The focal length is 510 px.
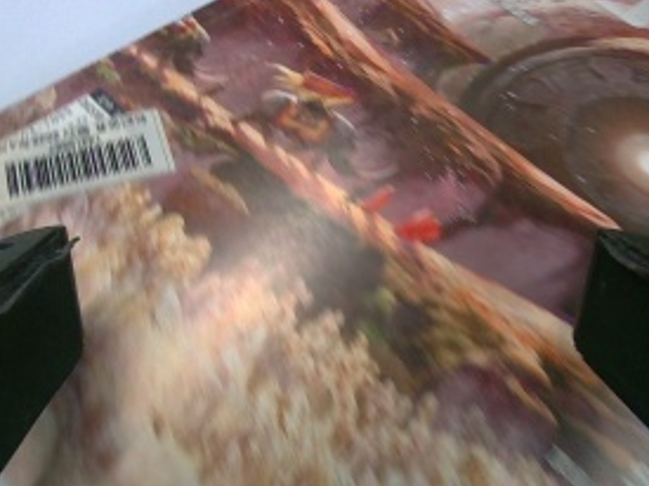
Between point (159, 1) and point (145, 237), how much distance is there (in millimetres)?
112

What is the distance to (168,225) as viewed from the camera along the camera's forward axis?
0.369 ft

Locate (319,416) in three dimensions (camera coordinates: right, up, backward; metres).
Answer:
(-0.001, -0.034, -0.098)

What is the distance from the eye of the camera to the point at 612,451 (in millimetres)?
103

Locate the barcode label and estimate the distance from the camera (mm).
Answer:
(79, 161), 117 mm

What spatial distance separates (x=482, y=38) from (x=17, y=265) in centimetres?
14.3

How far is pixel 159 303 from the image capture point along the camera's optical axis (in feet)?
0.341

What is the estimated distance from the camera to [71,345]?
0.081 m

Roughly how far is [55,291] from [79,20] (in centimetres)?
13.3

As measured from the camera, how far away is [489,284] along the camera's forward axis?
11.8 centimetres

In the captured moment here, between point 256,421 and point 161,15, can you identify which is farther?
point 161,15

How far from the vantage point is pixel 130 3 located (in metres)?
0.178

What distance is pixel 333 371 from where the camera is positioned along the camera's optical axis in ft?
0.337

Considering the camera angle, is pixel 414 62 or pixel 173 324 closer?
pixel 173 324

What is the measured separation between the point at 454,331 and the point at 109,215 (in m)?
0.080

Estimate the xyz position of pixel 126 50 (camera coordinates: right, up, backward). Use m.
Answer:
(-0.053, 0.052, -0.135)

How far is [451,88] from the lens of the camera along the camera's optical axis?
146 mm

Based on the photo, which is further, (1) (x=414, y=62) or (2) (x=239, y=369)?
(1) (x=414, y=62)
